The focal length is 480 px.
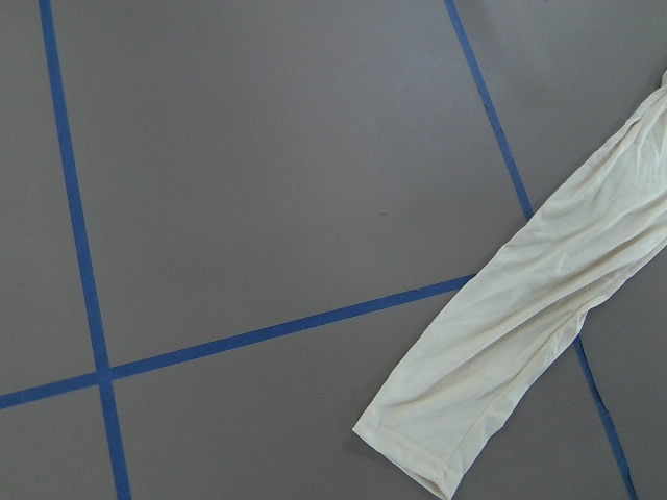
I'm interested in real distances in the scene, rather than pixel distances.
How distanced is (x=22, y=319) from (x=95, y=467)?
0.416ft

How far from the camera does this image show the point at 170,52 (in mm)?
453

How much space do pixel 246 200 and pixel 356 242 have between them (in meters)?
0.105

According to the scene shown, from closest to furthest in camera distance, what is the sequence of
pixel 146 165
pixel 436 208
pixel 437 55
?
pixel 146 165 → pixel 436 208 → pixel 437 55

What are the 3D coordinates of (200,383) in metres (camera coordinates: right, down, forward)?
(-0.106, 0.104, 0.385)

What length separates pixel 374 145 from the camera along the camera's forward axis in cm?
46.4

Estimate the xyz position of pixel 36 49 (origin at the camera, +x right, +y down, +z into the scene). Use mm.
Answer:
(-267, -183, 433)

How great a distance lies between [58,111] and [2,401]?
242mm

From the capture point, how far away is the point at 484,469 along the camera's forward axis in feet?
1.323

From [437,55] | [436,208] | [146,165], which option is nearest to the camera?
[146,165]

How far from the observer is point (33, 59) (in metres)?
0.430

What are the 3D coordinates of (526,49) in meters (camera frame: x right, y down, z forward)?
(0.208, -0.220, 0.522)

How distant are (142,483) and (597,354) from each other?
402 mm

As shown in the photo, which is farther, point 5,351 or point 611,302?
point 611,302

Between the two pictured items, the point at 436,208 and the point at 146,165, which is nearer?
the point at 146,165

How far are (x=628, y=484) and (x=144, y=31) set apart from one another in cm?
59.9

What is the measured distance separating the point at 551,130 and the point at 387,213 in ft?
0.670

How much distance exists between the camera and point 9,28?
0.434 meters

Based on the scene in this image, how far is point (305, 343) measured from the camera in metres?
0.406

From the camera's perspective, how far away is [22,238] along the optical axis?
1.281 feet

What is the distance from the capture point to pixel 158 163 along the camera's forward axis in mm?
425

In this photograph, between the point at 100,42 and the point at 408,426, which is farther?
the point at 100,42

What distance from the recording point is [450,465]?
0.395 metres
